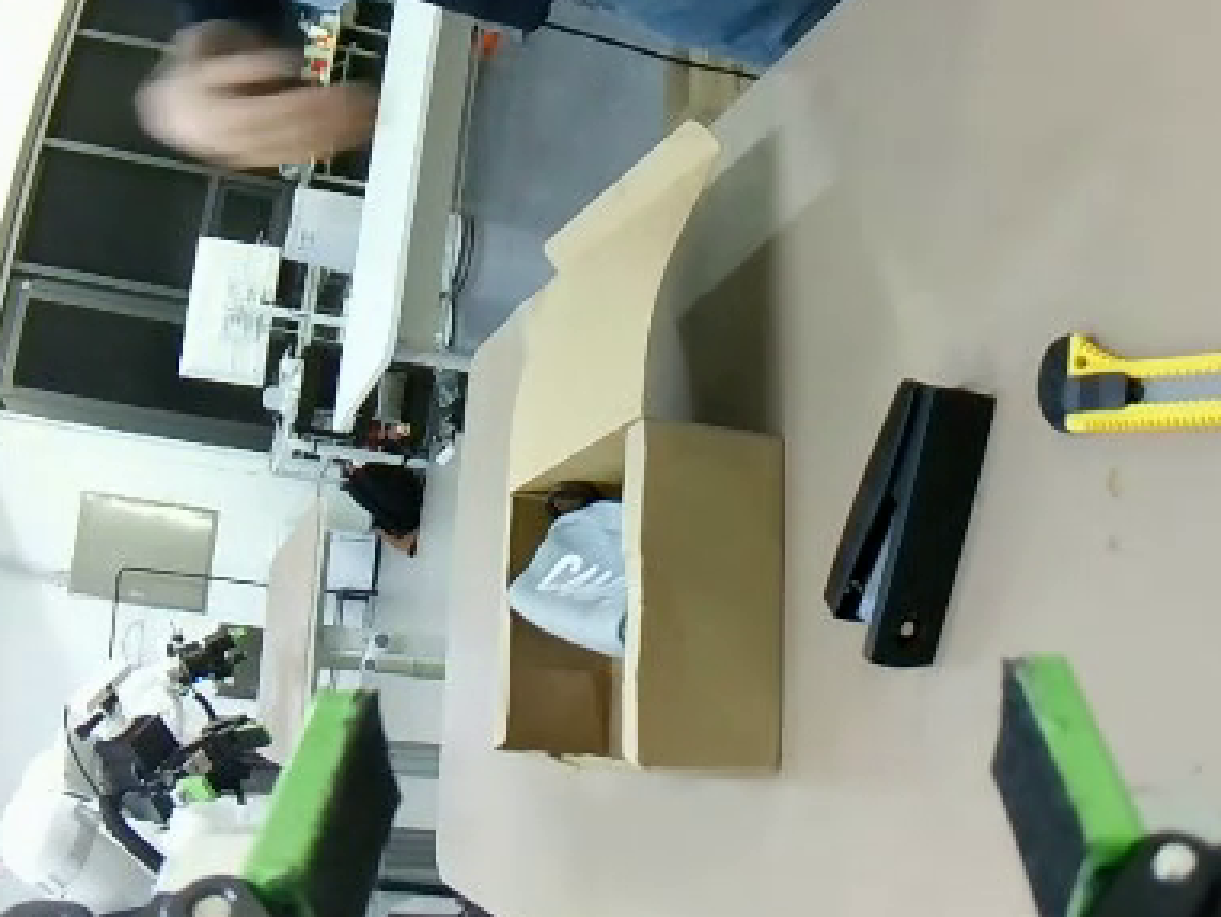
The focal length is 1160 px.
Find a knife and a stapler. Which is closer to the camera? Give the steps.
Knife: pixel (1206, 379), depth ≈ 36.0 cm
Stapler: pixel (911, 521), depth ≈ 46.7 cm
Depths: 36.0 < 46.7
Closer: knife
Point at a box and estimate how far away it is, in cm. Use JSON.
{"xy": [693, 604], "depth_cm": 58.9}
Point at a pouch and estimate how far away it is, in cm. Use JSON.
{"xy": [575, 575], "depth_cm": 73.0}
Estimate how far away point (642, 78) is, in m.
3.44
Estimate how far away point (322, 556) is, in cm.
234.9
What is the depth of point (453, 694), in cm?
120.4
